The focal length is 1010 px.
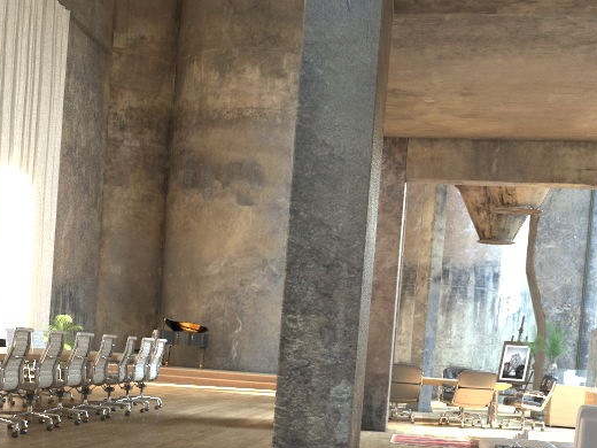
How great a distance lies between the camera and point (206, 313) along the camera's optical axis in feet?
89.9

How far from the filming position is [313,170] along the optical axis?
5.92 metres

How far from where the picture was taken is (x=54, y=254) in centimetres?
2462

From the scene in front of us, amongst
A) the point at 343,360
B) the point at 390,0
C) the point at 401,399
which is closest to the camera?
the point at 343,360

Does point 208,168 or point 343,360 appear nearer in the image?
point 343,360

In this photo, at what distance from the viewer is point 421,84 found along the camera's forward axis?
11.1 m

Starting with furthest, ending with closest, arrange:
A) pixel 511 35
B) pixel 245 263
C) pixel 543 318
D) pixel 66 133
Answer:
pixel 245 263
pixel 66 133
pixel 543 318
pixel 511 35

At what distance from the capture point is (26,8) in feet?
73.0

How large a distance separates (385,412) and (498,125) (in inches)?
151

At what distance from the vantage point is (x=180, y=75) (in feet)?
96.6

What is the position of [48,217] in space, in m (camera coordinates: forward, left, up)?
(23.75, 5.88, 0.17)

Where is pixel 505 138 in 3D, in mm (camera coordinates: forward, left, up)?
(13431, -2599, 1035)

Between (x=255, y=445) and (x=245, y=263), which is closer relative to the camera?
(x=255, y=445)

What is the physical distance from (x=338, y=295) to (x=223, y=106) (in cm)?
2266

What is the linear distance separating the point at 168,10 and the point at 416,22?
21776mm

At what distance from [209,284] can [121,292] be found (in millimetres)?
2721

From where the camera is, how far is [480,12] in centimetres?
702

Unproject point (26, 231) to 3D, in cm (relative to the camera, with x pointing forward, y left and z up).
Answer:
(2231, 603, -14)

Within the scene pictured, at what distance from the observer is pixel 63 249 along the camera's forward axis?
25250 millimetres

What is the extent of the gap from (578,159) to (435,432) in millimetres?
3987

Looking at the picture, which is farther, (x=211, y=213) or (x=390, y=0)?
(x=211, y=213)

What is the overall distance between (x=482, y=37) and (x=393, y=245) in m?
4.47

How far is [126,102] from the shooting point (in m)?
28.8
